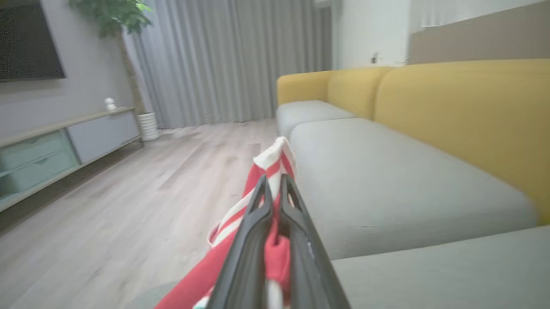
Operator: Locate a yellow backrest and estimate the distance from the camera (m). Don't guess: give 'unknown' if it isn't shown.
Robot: <463, 119>, 0.78 m
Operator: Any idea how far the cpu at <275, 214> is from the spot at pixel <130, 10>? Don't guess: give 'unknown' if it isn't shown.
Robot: unknown
